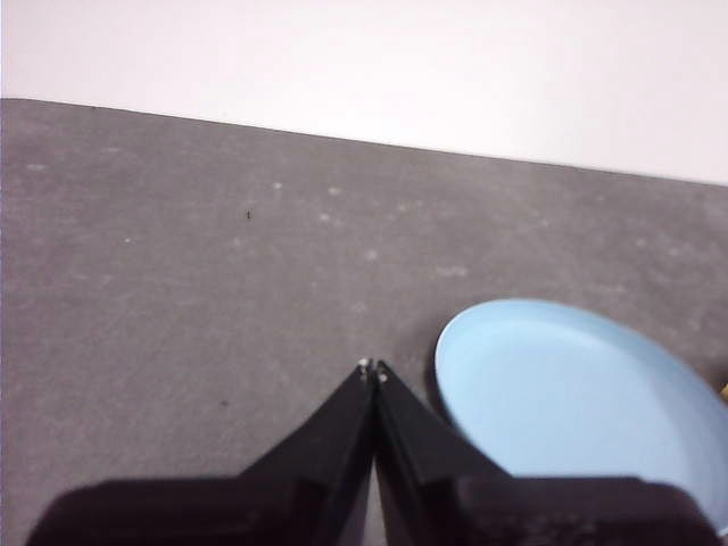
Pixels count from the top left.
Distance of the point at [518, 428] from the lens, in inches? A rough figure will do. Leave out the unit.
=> 13
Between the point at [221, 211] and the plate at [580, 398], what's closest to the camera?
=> plate at [580, 398]
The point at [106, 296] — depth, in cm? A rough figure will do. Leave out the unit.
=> 37
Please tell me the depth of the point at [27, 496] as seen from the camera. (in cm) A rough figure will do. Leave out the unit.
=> 24
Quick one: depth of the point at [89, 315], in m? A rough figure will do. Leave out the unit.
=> 0.35
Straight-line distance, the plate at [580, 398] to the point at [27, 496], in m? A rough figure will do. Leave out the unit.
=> 0.33
